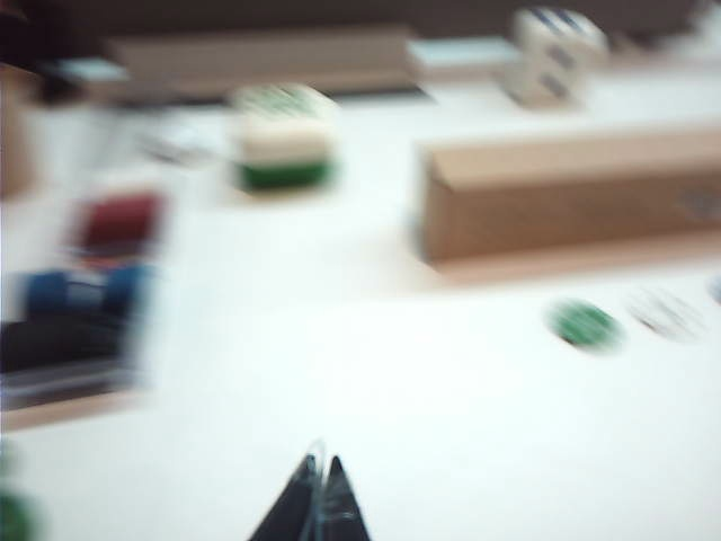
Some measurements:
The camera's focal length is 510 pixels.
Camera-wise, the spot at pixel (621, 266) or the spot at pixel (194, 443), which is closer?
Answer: The spot at pixel (194, 443) is closest.
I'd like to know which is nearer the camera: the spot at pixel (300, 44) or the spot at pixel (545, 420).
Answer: Closer: the spot at pixel (545, 420)
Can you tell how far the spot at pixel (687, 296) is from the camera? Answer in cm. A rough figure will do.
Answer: About 33 cm.
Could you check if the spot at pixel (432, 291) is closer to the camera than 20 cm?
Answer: No
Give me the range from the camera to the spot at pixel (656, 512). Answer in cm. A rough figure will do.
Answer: Estimated at 23 cm.
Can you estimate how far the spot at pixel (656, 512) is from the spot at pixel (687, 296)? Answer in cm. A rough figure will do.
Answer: Looks like 16 cm.
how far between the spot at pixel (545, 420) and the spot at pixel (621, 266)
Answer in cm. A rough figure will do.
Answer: Close to 15 cm.
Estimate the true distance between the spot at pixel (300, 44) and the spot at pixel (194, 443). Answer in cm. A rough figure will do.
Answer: My estimate is 52 cm.
